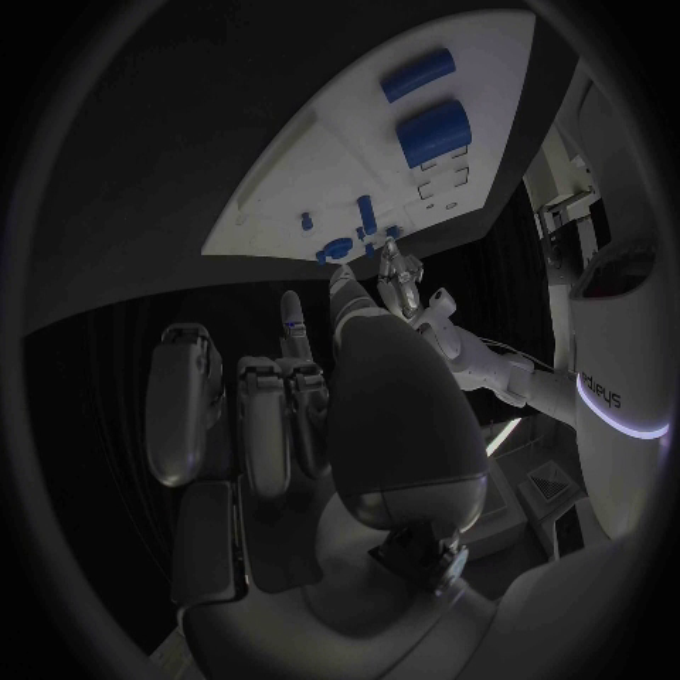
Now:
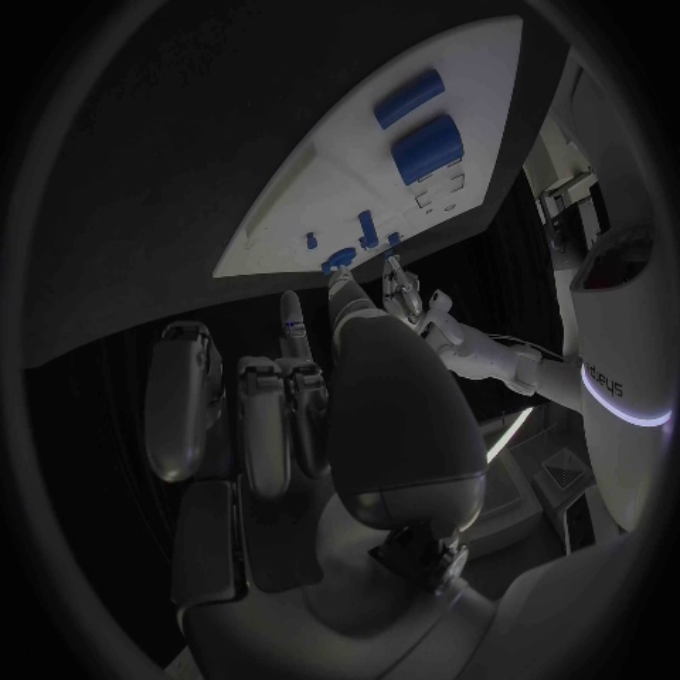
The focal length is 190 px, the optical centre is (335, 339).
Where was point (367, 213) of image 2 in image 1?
[367, 198]
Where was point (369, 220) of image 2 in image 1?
[368, 206]
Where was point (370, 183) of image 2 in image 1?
[372, 166]
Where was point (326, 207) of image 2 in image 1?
[324, 185]
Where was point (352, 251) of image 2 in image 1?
[348, 242]
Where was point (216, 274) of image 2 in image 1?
[204, 251]
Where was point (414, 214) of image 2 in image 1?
[414, 208]
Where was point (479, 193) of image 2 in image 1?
[481, 193]
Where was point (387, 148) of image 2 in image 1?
[392, 127]
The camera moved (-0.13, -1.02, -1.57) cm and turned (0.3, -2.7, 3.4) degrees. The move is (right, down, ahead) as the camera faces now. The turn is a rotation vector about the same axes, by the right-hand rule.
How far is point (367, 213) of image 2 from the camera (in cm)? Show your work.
Match in image 1: (367, 198)
Lens distortion: too large to triangulate
Estimated depth ≈ 21.8 cm
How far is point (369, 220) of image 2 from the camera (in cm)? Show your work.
Match in image 1: (368, 206)
Lens distortion: too large to triangulate
Estimated depth ≈ 22.0 cm
